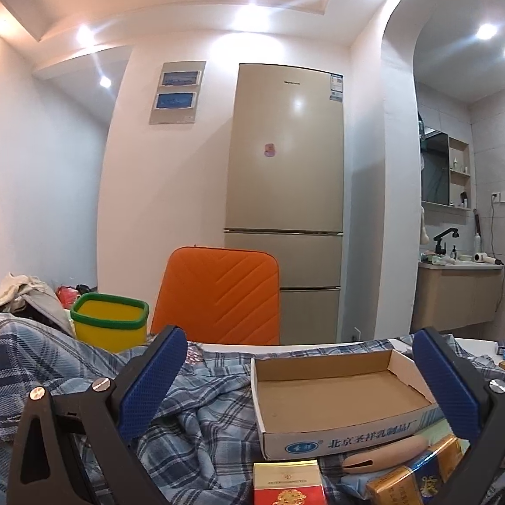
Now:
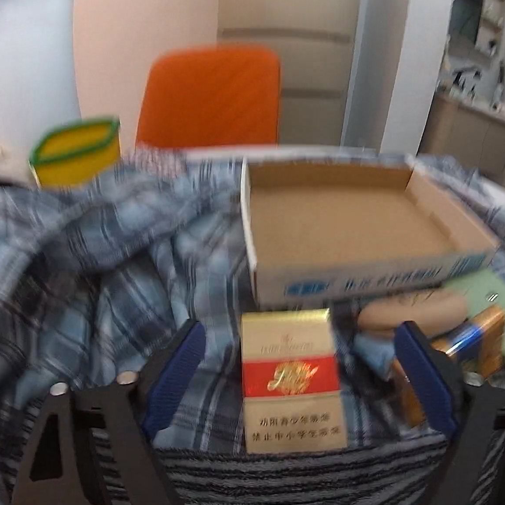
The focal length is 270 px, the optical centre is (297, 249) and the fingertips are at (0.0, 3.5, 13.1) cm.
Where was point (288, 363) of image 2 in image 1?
[288, 490]
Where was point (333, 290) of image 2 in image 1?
[322, 447]
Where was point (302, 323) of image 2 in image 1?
[299, 466]
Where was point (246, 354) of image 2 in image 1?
[257, 485]
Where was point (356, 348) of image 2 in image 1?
[342, 483]
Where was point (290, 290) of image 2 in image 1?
[290, 449]
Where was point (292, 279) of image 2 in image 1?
[291, 442]
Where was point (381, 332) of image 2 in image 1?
[360, 467]
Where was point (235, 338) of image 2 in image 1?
[247, 480]
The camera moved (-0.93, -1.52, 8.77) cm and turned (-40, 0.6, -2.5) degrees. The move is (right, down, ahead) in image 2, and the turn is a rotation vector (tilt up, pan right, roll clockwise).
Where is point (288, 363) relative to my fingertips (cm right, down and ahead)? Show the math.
Match in image 1: (288, 490)
Lens distortion: too large to triangulate
Depth by eye ≈ 14.5 cm
Right of the camera ≈ -0.5 cm
Down from the camera ≈ 6.6 cm
From the fingertips = (right, down, depth) - fingertips = (-0.5, 6.6, 14.5) - (0.0, 3.5, 13.1) = (-0.5, 3.1, 1.4) cm
Between the fingers? no
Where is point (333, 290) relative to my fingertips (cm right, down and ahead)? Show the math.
Match in image 1: (322, 447)
Lens distortion: too large to triangulate
Depth by eye ≈ 19.7 cm
Right of the camera = (x - centre x) × depth / focal length = (333 - 297) × 19.7 / 270 = 2.6 cm
Down from the camera = (y - centre y) × depth / focal length = (290 - 249) × 19.7 / 270 = 3.0 cm
From the fingertips = (right, down, depth) - fingertips = (2.6, 3.0, 19.7) - (0.0, 3.5, 13.1) = (2.6, -0.5, 6.6) cm
Between the fingers? no
